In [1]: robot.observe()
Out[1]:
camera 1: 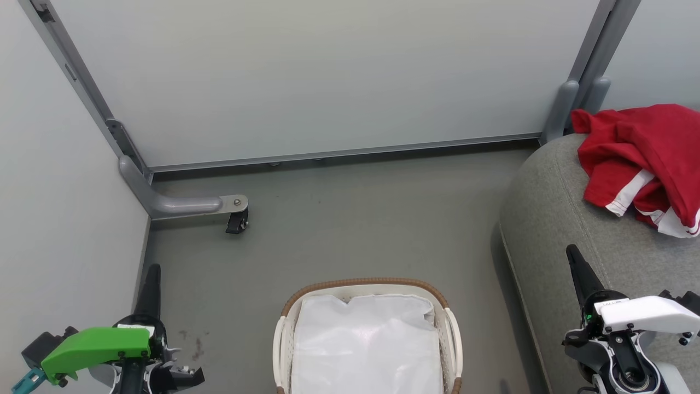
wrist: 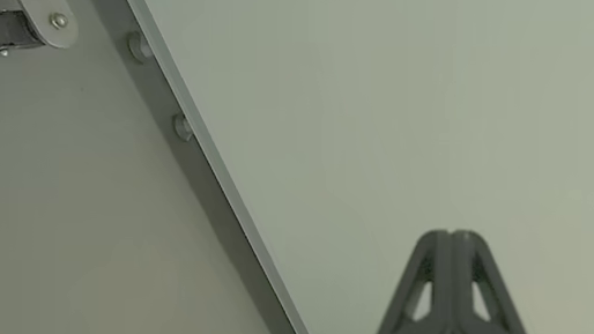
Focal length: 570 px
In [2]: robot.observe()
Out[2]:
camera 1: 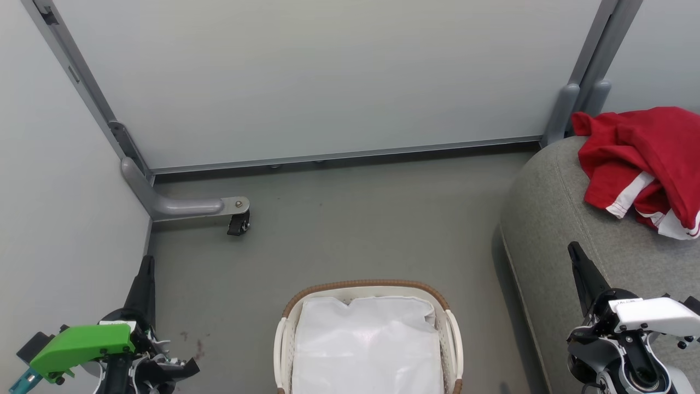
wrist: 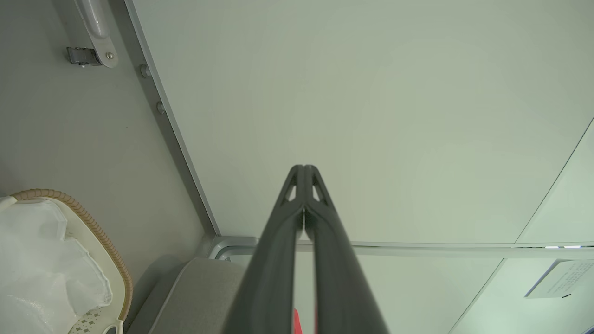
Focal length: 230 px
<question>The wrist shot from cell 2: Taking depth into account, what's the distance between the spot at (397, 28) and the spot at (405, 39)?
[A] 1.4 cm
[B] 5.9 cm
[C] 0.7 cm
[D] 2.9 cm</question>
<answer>D</answer>
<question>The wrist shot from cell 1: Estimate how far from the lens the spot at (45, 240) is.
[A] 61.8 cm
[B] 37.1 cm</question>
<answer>A</answer>
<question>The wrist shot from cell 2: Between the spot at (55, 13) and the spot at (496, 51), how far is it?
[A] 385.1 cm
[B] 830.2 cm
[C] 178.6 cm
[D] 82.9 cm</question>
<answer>D</answer>
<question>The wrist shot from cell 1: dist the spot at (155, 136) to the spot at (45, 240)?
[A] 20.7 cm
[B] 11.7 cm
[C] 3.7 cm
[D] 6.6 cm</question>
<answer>A</answer>
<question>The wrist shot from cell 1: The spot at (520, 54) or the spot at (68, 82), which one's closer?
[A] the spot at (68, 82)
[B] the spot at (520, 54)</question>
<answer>B</answer>
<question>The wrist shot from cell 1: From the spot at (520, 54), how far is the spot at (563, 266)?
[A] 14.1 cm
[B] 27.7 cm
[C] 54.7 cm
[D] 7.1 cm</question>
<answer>B</answer>
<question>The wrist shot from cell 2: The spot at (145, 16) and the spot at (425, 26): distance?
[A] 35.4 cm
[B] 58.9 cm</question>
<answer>B</answer>
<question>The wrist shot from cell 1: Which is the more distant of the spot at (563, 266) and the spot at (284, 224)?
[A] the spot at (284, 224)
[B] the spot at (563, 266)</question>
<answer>A</answer>
